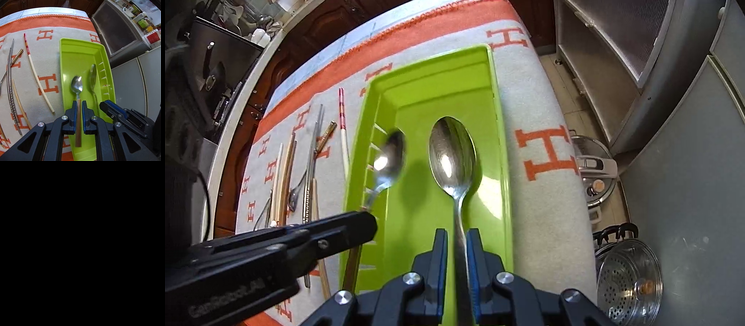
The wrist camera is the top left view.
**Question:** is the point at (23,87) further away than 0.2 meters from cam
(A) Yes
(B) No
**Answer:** B

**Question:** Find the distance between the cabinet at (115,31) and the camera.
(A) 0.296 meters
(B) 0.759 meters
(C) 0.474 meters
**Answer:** C

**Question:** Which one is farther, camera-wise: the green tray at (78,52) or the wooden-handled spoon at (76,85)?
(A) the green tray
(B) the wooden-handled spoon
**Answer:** A

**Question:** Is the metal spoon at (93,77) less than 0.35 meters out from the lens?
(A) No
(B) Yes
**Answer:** B

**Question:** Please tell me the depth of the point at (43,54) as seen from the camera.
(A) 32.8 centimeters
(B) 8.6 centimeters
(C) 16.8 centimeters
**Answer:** C

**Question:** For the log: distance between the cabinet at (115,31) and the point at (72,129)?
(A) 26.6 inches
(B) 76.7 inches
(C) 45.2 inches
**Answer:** A

